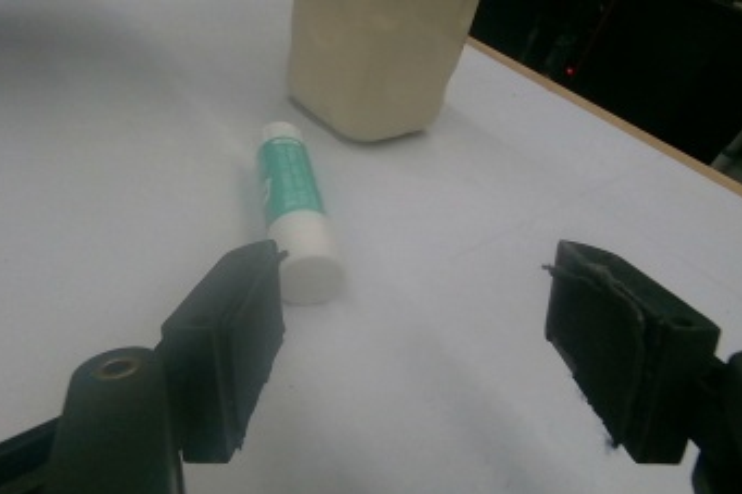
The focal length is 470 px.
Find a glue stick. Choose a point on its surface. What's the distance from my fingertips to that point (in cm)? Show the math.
Where the fingertips would meet: pixel (415, 288), depth ≈ 11.2 cm
Glue stick: pixel (297, 220), depth ≈ 17.1 cm
Forward = object depth − fingertip depth = 17.1 − 11.2 = 5.9 cm
Right of the fingertips ≈ -3.8 cm
Down from the fingertips ≈ -2.1 cm
Straight-line distance = √(forward² + right² + down²) = √(5.9² + (-3.8)² + (-2.1)²) = 7.3 cm
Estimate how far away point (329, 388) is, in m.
0.15
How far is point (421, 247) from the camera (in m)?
0.22
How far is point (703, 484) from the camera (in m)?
0.07
